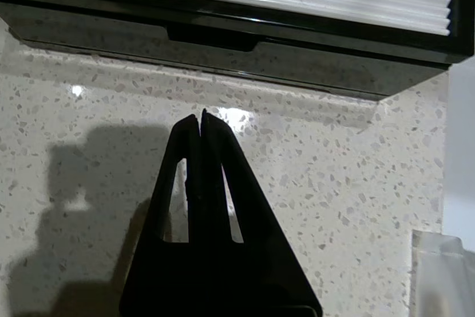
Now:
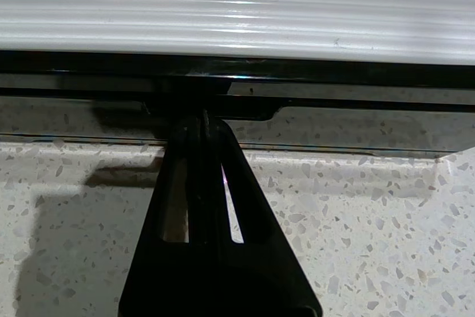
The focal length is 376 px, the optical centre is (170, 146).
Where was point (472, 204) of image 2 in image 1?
[396, 137]
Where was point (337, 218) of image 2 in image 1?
[295, 135]
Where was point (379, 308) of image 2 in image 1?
[313, 199]
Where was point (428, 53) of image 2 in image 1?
[363, 15]
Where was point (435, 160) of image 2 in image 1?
[376, 102]
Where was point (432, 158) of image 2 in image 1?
[374, 100]
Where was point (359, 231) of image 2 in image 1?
[309, 146]
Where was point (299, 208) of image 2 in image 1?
[268, 125]
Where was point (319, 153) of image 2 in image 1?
[290, 86]
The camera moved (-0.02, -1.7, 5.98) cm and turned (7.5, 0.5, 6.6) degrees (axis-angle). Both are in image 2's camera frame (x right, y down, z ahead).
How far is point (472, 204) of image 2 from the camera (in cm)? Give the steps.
Match in image 1: (396, 137)
Lens distortion: small
With the camera's turn undone = (396, 137) rotated by (-7.5, -0.5, -6.6) degrees = (392, 160)
Shift in x = 392 − 472 = -80 px
Pixels from centre = 392 − 170 = 222 px
Depth = (focal length × move right − pixels from centre × move ahead) / shift = (376 × (-0.02) − 222 × 5.98) / (-80) = (-7.52 − 1327.56) / (-80) = -1335.08 / (-80) = 16.7 cm
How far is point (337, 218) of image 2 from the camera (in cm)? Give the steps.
Match in image 1: (295, 135)
Lens distortion: small
With the camera's turn undone = (295, 135) rotated by (-7.5, -0.5, -6.6) degrees = (292, 170)
Shift in y = 170 − 218 = -48 px
Pixels from centre = 170 − 146 = 24 px
Depth = (focal length × move down − pixels from centre × move ahead) / shift = (376 × (-1.7) − 24 × 5.98) / (-48) = (-639.2 − 143.52) / (-48) = -782.72 / (-48) = 16.3 cm
